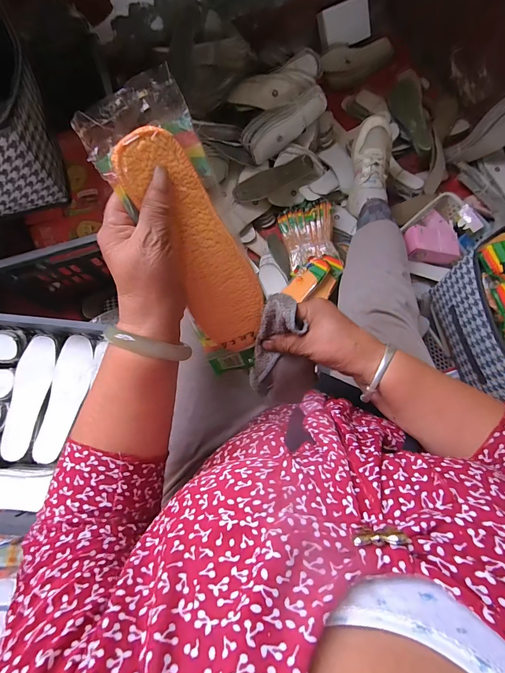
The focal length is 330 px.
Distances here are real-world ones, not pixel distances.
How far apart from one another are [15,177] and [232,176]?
0.494 metres

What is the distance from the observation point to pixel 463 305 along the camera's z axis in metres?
0.612

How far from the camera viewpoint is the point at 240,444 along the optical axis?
0.324 metres

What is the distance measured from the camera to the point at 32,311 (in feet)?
2.703

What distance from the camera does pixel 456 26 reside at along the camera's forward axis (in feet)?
3.026

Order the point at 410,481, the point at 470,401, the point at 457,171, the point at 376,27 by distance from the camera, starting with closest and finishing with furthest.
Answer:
the point at 410,481, the point at 470,401, the point at 457,171, the point at 376,27

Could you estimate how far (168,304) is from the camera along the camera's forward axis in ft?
0.891

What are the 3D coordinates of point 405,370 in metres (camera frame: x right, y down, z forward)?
(0.145, 0.032, 0.314)

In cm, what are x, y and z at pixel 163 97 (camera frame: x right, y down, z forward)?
(-6.5, -17.3, 24.0)

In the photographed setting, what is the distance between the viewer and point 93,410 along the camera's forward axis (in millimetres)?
272

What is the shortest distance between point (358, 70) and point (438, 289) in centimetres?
80.4

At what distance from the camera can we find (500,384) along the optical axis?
0.559m

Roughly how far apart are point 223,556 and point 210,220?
9.75 inches

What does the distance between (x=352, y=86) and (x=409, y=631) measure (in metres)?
1.328

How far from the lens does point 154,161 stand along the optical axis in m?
0.255

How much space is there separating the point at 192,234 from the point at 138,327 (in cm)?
9.3

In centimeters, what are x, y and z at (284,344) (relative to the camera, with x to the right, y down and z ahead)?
(3.3, 0.9, 34.9)

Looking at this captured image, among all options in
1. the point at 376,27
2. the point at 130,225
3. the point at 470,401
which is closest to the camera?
the point at 130,225

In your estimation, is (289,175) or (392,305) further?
(289,175)

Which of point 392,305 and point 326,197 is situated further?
point 326,197

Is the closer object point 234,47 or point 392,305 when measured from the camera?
point 392,305

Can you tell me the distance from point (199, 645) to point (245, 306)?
0.252 metres

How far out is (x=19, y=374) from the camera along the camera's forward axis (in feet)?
2.057
